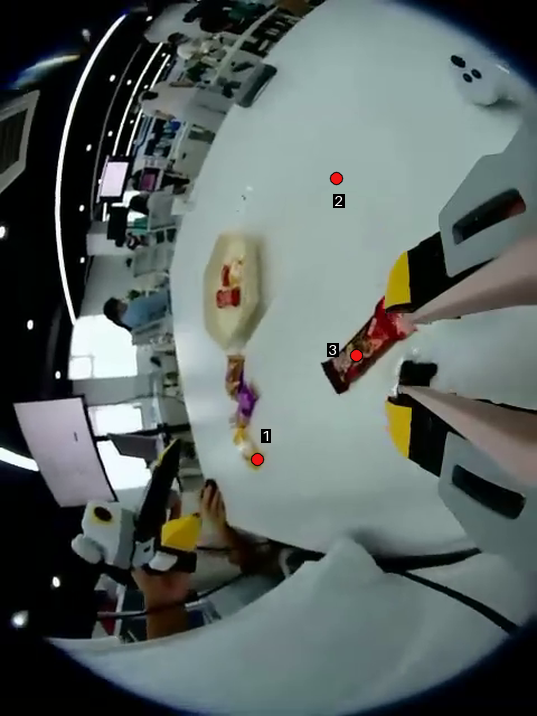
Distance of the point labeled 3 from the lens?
19.3 cm.
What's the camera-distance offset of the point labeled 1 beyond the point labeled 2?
16.0 cm.
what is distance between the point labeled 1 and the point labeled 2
41.1 cm.
